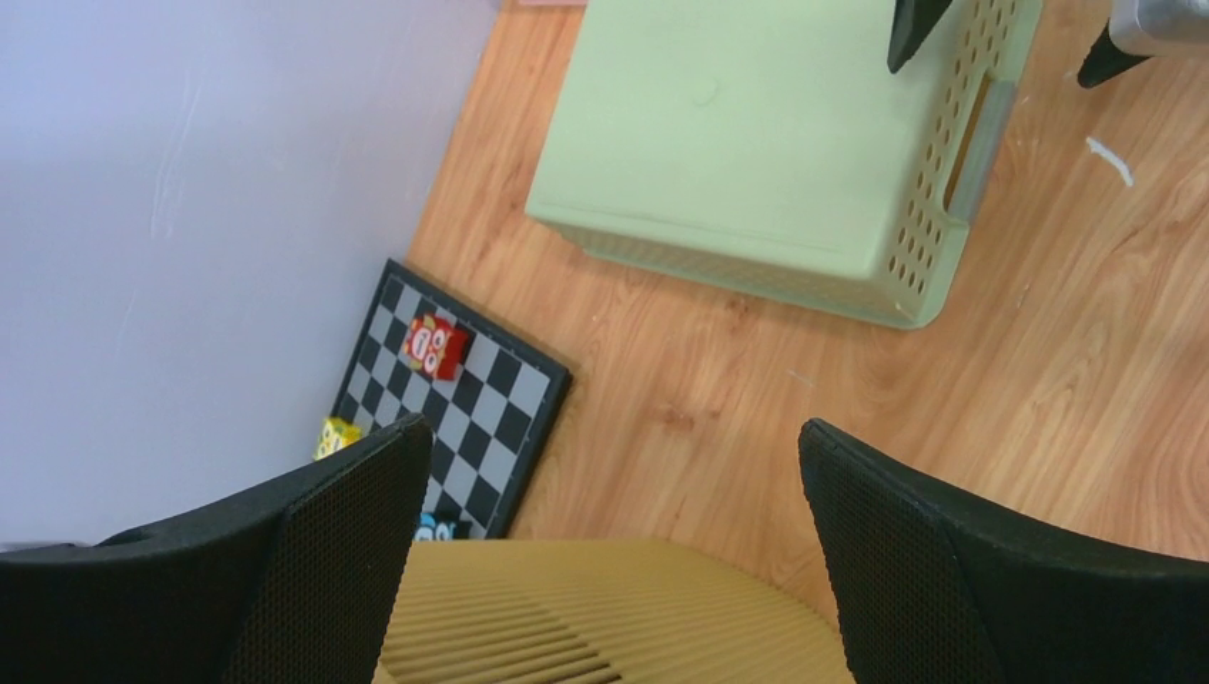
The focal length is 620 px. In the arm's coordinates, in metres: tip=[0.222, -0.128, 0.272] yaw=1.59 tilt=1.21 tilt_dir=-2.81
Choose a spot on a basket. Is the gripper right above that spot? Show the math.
Basket: at (762, 170)
Going straight down, the gripper lands at: (909, 467)
Gap right in the picture ~ -0.041 m
Gap up in the picture ~ 0.159 m
Picture right, in the arm's axes = (cos(yaw), sin(yaw)) = (cos(1.59), sin(1.59)) = (-0.019, 1.000)
Picture up, in the arm's axes = (-sin(yaw), cos(yaw)) = (-1.000, -0.019)
Move = gap right * picture right + gap up * picture up = -0.041 * (-0.019, 1.000) + 0.159 * (-1.000, -0.019) = (-0.158, -0.044) m
Target = tip + move = (0.222, -0.128) + (-0.158, -0.044) = (0.064, -0.172) m
Distance to move = sqrt((-0.158)**2 + (-0.044)**2) = 0.164 m
Lined up (within 0.02 m)? 0.164 >= 0.02, so no
